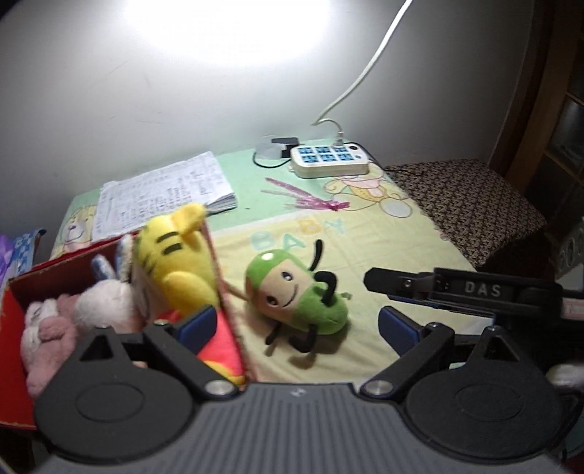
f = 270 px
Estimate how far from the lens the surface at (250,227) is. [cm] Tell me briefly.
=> Estimated at 45.5 cm.
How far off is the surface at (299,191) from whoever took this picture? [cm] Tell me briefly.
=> 53.2 cm from the camera.
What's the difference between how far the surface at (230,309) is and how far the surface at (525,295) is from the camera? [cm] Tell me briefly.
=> 10.4 cm more distance.
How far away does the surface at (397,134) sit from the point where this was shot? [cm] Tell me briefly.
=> Close to 80.3 cm.
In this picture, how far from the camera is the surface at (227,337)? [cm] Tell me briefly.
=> 19.0 cm from the camera.
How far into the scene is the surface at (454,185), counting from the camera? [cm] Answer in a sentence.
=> Its depth is about 84.9 cm.
